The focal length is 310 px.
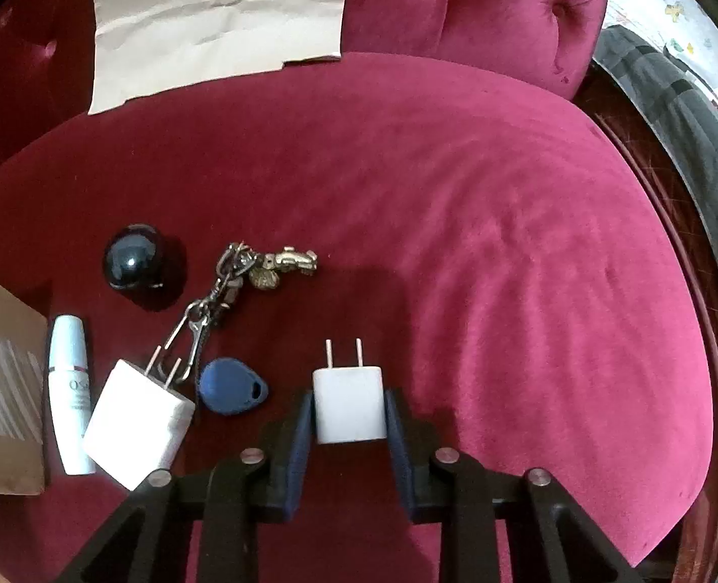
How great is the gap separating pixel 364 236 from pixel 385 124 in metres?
0.110

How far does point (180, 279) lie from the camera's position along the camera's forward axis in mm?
144

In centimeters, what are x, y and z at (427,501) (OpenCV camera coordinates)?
(1.7, 5.1, 6.3)

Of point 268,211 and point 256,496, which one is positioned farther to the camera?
point 268,211

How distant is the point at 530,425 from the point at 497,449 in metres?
0.024

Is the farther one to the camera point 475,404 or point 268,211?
point 268,211

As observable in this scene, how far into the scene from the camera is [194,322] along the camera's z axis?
13.8 centimetres

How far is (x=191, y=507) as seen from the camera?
0.058 m

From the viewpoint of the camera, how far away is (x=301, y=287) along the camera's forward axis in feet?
0.505

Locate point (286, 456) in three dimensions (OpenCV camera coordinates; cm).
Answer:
(-2.0, 4.5, 7.5)

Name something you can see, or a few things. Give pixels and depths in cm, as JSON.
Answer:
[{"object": "sofa cushion", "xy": [507, 269], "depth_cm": 17.3}, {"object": "small charger", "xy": [349, 404], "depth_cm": 11.1}]

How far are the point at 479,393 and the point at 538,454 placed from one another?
2.10 inches

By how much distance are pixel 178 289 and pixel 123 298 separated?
0.134 feet

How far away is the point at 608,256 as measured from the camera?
195 mm

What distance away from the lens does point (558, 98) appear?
0.318 metres

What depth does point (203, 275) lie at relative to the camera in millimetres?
152

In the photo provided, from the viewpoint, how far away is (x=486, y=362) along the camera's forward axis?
0.148 meters

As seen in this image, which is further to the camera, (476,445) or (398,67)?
(398,67)
